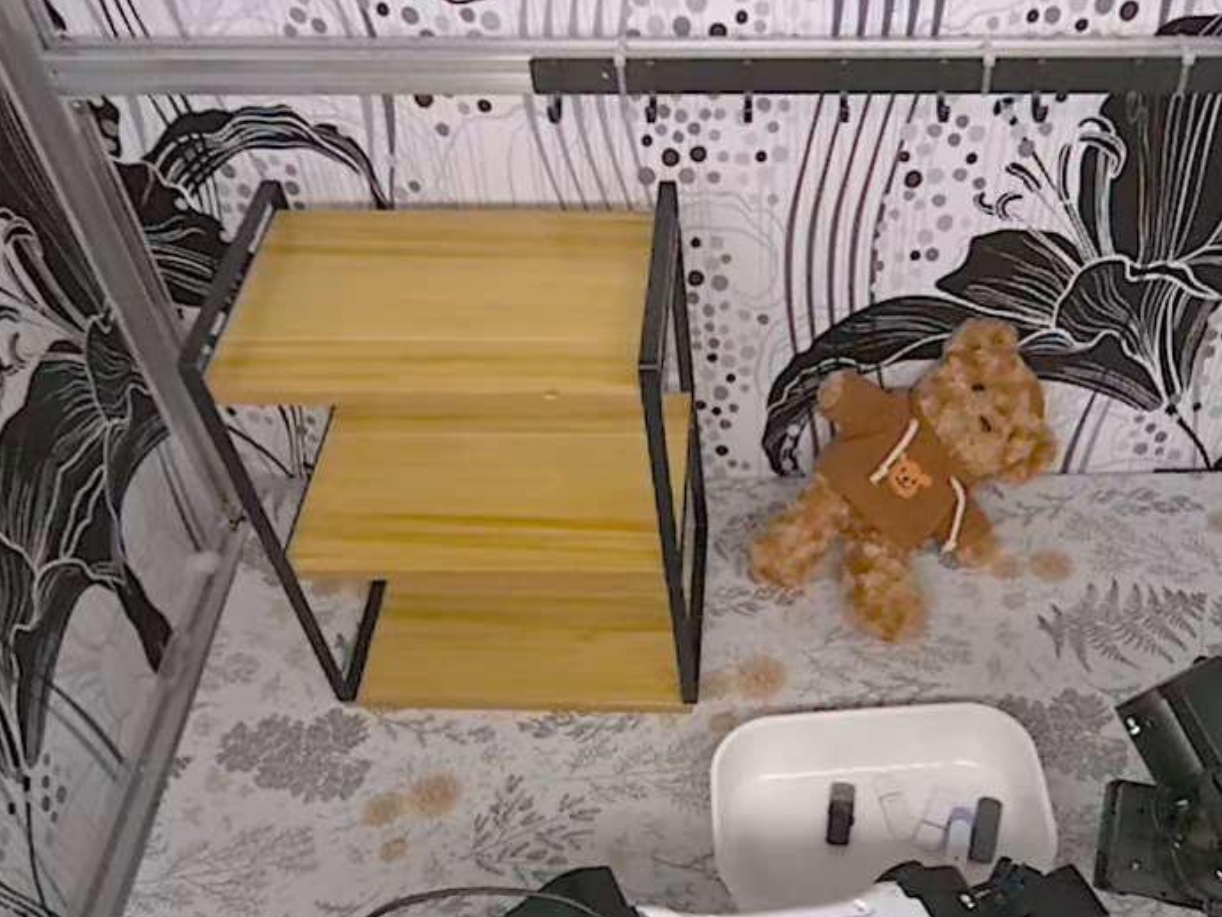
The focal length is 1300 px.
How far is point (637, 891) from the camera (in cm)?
96.7
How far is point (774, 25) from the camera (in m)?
0.937
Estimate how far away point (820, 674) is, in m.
1.099
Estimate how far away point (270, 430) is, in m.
1.228
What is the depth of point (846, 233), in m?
1.080
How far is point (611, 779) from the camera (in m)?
1.033
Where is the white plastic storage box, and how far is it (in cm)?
(811, 795), 102.0 cm
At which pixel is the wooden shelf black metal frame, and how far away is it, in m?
(477, 474), 1.015 m
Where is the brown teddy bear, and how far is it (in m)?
(907, 469), 1.120 m
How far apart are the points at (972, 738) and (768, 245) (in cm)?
44.3
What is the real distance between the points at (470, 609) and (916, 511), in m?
0.395
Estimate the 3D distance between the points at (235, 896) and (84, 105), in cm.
59.9
